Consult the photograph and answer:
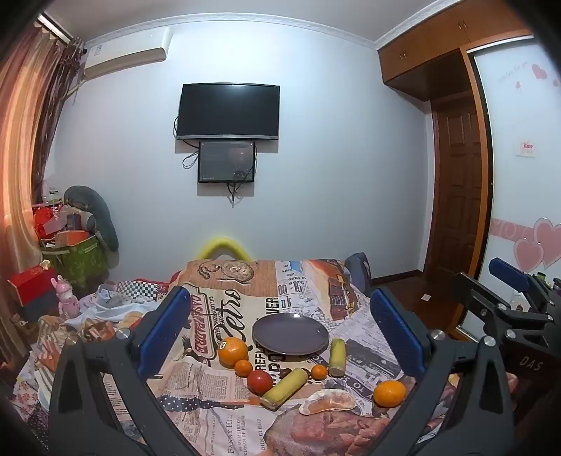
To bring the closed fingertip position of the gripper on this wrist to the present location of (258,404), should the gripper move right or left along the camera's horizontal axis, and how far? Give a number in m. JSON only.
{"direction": "left", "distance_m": 0.039}

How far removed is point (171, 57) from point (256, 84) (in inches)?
30.49

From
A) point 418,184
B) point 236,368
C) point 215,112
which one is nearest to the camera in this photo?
point 236,368

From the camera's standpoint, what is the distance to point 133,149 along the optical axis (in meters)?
1.25

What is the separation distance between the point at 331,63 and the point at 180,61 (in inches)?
49.45

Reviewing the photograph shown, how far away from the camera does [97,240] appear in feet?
3.78

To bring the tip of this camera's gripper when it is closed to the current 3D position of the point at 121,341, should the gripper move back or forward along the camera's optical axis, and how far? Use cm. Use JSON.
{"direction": "back", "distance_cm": 7.2}

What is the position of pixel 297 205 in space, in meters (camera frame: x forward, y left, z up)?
(1.615, -0.121, 0.152)

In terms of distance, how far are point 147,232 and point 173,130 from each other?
30.24 inches

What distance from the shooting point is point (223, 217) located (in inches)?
59.38

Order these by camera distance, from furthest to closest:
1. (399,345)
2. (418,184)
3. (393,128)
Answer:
(418,184) > (393,128) > (399,345)

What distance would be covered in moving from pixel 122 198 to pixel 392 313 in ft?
5.71

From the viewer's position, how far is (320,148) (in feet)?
5.16

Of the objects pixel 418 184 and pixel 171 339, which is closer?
pixel 171 339

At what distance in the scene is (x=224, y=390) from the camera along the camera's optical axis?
308 millimetres

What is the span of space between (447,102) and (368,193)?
54.94 inches

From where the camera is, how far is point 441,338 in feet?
0.20

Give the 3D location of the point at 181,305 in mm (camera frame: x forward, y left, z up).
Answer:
(101, 53, -43)

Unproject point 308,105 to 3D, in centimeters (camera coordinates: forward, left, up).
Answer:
(148.8, -21.5, 93.5)

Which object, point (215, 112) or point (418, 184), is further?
point (418, 184)

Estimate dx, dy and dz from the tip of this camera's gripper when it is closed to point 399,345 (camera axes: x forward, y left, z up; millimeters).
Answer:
(-51, -57, -22)

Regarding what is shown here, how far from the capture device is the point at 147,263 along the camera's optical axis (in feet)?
4.65

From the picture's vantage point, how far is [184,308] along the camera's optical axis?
0.343 ft

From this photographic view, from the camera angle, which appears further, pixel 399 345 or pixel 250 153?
pixel 250 153

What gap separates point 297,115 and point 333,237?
1.01 metres

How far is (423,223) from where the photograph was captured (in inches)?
78.27

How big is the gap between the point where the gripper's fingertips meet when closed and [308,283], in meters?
0.66
